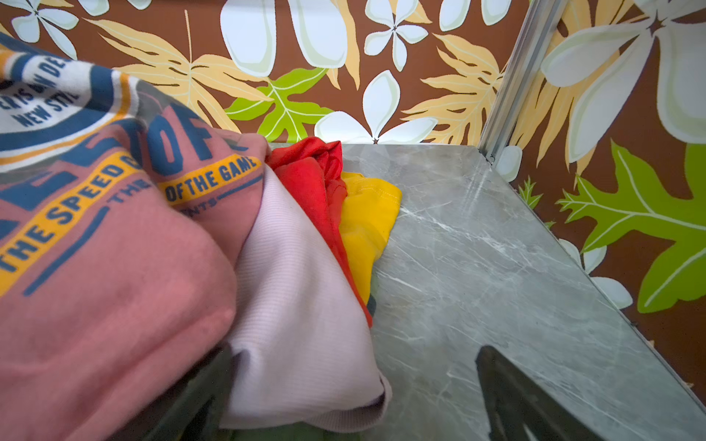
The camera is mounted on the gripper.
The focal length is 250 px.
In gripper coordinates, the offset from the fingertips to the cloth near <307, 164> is 0.035 metres to the left, 0.033 metres up and 0.142 metres forward.
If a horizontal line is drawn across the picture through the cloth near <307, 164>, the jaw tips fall below it.
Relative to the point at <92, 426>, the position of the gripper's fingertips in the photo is higher.
